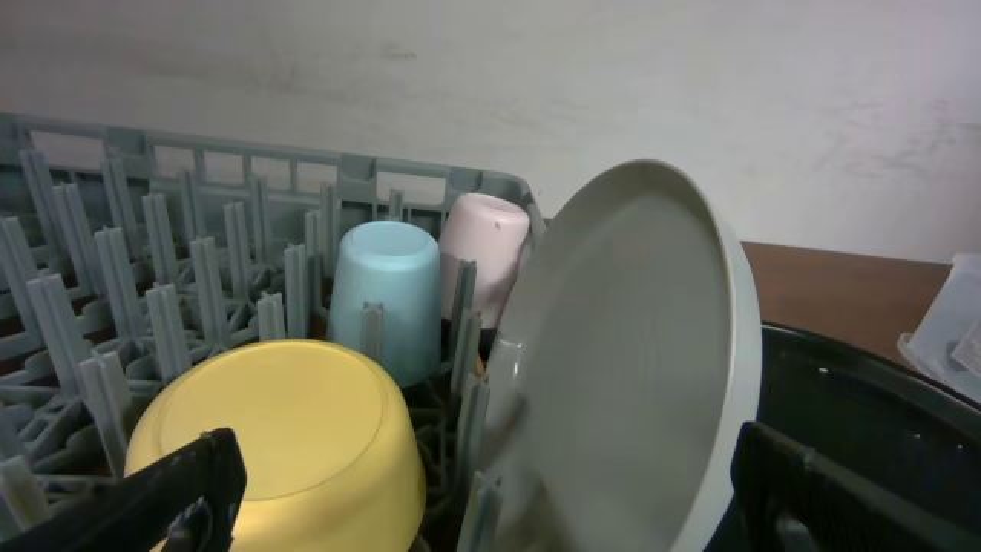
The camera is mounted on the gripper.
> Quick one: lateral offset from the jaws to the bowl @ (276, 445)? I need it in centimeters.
7.5 to the left
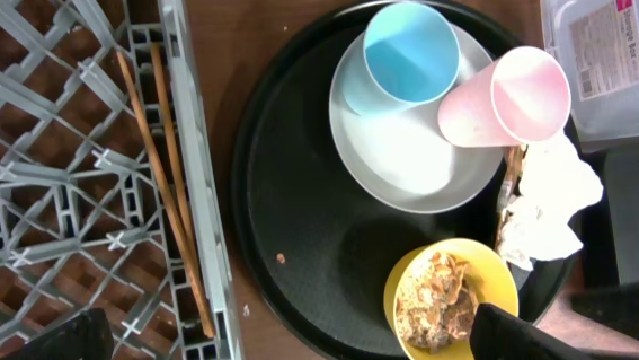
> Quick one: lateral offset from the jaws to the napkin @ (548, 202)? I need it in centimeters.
23.1 to the right
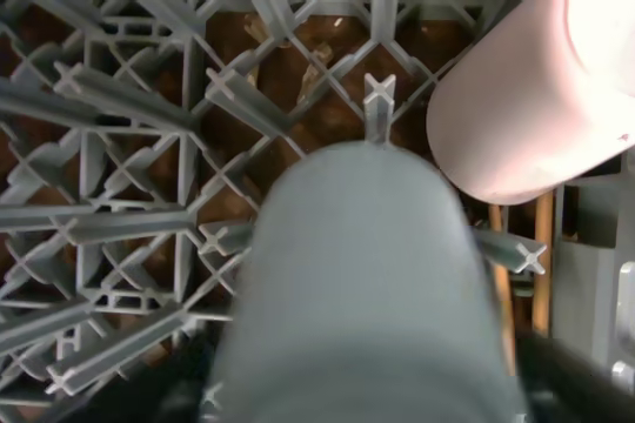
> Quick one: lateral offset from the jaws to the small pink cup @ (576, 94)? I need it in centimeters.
6.2 to the right
